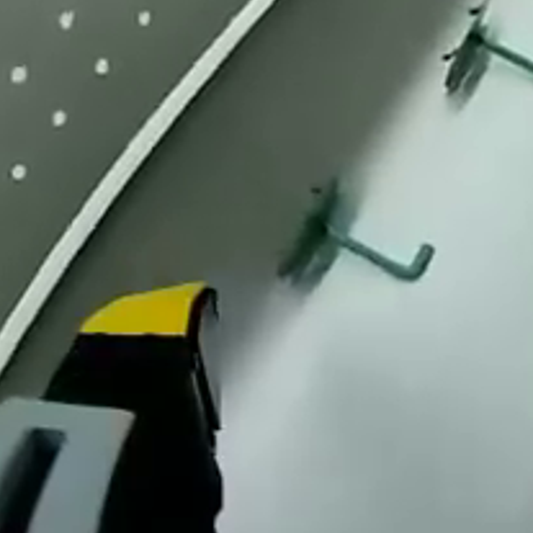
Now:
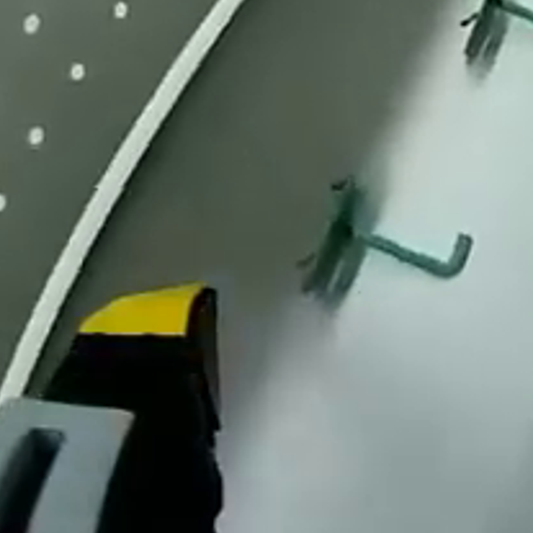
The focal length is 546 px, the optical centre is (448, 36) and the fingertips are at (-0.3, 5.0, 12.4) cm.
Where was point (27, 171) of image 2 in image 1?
[46, 148]
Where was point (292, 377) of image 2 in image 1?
[262, 363]
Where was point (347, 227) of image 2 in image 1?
[322, 226]
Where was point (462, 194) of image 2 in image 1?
[433, 210]
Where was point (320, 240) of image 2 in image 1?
[295, 234]
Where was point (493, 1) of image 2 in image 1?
[474, 39]
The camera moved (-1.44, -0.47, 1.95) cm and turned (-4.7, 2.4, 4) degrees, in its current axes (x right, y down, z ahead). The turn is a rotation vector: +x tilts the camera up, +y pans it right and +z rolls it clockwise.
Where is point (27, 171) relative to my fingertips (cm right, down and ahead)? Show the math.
Same point in image 1: (46, 148)
Lens distortion: large, but it mostly cancels out here
Without the rotation = (46, 148) rotated by (4.7, -2.4, -4) degrees = (24, 134)
Shift in y = 134 - 171 = -37 px
Pixels from centre = 134 - 36 = 98 px
Depth = (focal length * move down - pixels from centre * move ahead) / shift = (546 * (-0.47) - 98 * 1.95) / (-37) = (-256.62 - 191.1) / (-37) = -447.72 / (-37) = 12.1 cm
Right of the camera ≈ -12.4 cm
Down from the camera ≈ 4.0 cm
From the fingertips = (right, down, depth) - fingertips = (-12.4, 4.0, 12.1) - (-0.3, 5.0, 12.4) = (-12.1, -1.0, -0.3) cm
Between the fingers? no
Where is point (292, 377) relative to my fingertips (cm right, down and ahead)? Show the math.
Same point in image 1: (262, 363)
Lens distortion: large, but it mostly cancels out here
Without the rotation = (262, 363) rotated by (4.7, -2.4, -4) degrees = (266, 321)
Shift in y = 321 - 377 = -56 px
Pixels from centre = 321 - 36 = 285 px
Depth = (focal length * move down - pixels from centre * move ahead) / shift = (546 * (-0.47) - 285 * 1.95) / (-56) = (-256.62 - 555.75) / (-56) = -812.37 / (-56) = 14.5 cm
Right of the camera ≈ -5.0 cm
Down from the camera ≈ 10.9 cm
From the fingertips = (right, down, depth) - fingertips = (-5.0, 10.9, 14.5) - (-0.3, 5.0, 12.4) = (-4.7, 5.9, 2.1) cm
Between the fingers? no
